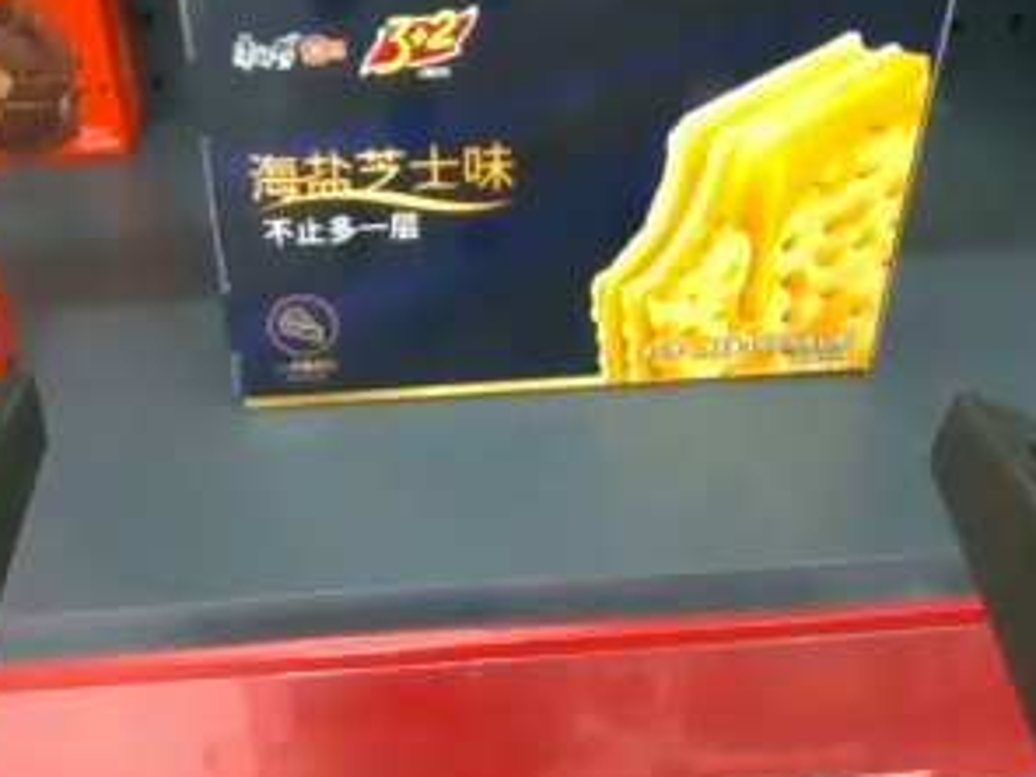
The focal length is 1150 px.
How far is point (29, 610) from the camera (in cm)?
23.4
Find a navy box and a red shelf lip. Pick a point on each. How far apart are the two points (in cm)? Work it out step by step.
Navy box: pixel (565, 124), depth: about 24.6 cm
Red shelf lip: pixel (435, 726), depth: about 23.5 cm
Gap across the image: about 13.0 cm
Depth gap = 24.6 - 23.5 = 1.1 cm
Total distance = sqrt(gap across the image^2 + depth gap^2) = sqrt(13.0^2 + 1.1^2) = 13.0 cm
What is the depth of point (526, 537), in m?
0.246
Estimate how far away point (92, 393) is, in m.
0.299
